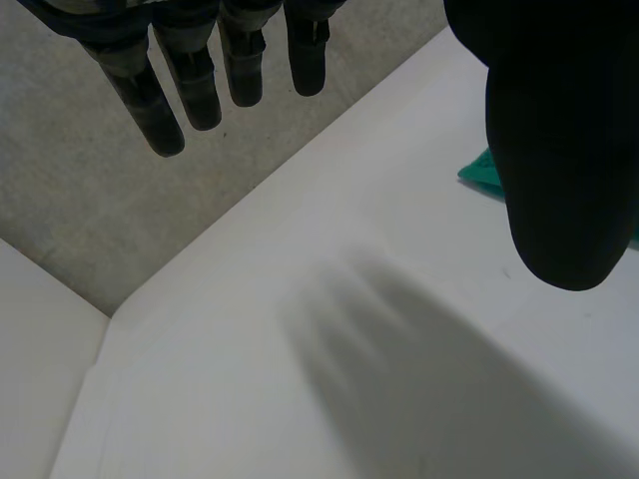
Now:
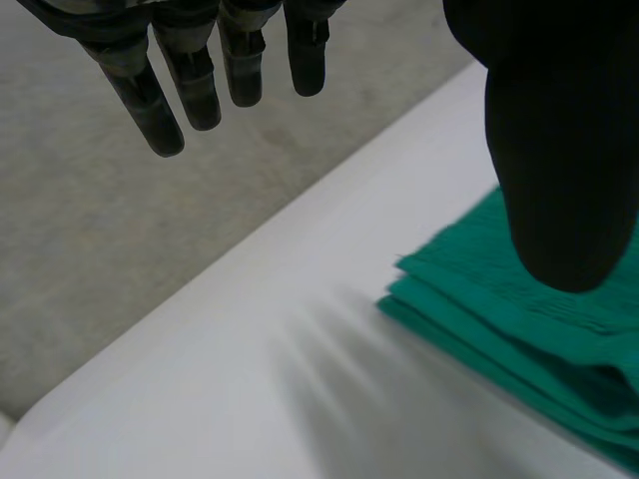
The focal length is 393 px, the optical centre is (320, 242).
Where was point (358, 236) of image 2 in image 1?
[432, 124]
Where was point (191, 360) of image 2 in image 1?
[274, 247]
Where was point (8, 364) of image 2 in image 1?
[98, 266]
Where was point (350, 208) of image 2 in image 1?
[417, 103]
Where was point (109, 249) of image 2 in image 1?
[176, 159]
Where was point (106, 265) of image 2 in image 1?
[174, 175]
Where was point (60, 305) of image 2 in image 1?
[136, 213]
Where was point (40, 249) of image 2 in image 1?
[115, 159]
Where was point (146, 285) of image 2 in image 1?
[211, 194]
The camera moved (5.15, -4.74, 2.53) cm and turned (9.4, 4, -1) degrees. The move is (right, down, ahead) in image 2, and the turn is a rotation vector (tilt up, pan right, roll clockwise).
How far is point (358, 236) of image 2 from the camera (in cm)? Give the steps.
Match in image 1: (432, 124)
Lens distortion: small
With the camera's turn undone = (432, 124) rotated by (-9.4, -4, 1) degrees = (401, 195)
Disparity in x = 401 - 358 = 43 px
Pixels from centre = 401 - 320 = 81 px
Depth = (focal length * move right - pixels from centre * move ahead) / disparity = (393 * 5.15 - 81 * 2.53) / 43 = (2023.95 - 204.93) / 43 = 1819.02 / 43 = 42.3 cm
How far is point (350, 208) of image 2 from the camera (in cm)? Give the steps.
Match in image 1: (417, 103)
Lens distortion: small
With the camera's turn undone = (417, 103) rotated by (-9.4, -4, 1) degrees = (387, 175)
Disparity in x = 387 - 350 = 37 px
Pixels from centre = 387 - 320 = 67 px
Depth = (focal length * move right - pixels from centre * move ahead) / disparity = (393 * 5.15 - 67 * 2.53) / 37 = (2023.95 - 169.51) / 37 = 1854.44 / 37 = 50.1 cm
